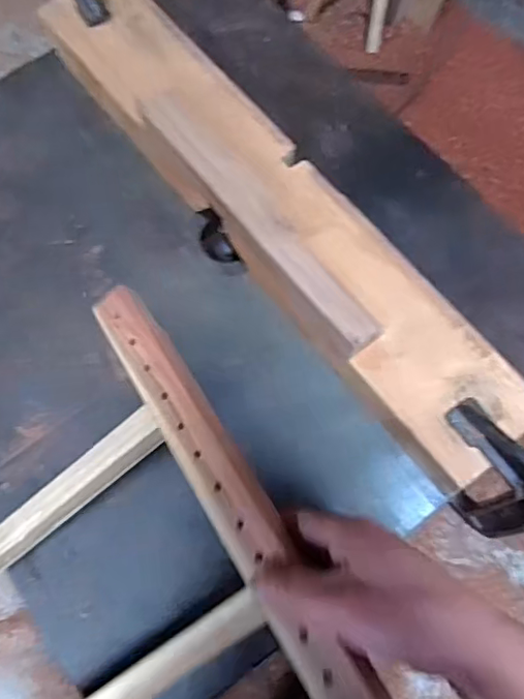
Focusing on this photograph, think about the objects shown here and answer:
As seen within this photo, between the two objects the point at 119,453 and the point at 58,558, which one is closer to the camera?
the point at 119,453

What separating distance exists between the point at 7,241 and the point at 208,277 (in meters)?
0.206

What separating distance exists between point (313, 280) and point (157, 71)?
0.920 ft

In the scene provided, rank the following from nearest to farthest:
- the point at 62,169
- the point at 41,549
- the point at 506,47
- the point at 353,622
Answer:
the point at 353,622
the point at 41,549
the point at 62,169
the point at 506,47

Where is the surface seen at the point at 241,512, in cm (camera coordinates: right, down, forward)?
(-1.3, 9.8, 35.3)

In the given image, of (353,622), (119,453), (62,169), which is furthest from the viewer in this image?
(62,169)

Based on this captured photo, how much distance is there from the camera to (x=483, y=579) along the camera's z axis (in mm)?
1213

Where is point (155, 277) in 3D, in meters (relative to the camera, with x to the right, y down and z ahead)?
(-0.104, -0.069, 0.576)

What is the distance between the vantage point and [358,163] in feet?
2.052

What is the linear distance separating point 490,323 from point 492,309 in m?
0.012

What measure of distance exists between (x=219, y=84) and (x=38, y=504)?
16.85 inches

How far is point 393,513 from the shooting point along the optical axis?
1.658ft

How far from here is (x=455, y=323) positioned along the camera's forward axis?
1.677 feet

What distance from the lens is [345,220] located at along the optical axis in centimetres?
54.2

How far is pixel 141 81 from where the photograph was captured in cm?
58.8

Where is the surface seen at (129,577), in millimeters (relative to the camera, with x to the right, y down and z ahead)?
(-113, 195, 495)

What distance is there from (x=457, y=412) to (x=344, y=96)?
1.180 feet

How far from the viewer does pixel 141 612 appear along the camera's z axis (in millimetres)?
489

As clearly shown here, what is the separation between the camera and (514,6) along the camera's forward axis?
1.641m

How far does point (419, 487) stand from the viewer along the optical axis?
508 millimetres

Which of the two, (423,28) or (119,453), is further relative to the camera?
(423,28)

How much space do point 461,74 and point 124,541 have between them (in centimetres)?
154.2

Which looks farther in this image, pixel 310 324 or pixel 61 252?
pixel 61 252
